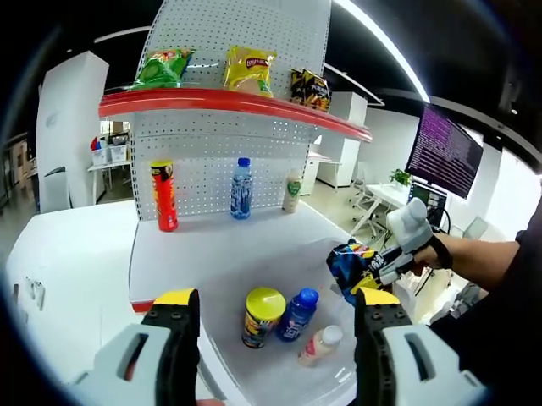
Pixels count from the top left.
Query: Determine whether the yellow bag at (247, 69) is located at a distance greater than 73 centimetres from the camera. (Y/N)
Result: N
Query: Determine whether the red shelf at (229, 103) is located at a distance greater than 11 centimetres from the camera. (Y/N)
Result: Y
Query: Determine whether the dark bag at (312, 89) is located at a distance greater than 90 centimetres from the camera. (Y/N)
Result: N
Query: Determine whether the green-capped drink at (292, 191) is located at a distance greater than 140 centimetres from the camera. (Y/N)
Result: N
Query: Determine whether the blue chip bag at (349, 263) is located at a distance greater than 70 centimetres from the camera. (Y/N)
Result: N
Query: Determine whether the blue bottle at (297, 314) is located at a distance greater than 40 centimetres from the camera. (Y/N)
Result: N
